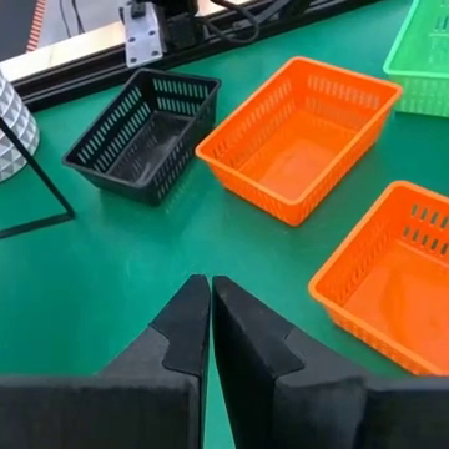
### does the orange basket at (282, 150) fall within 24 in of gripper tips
yes

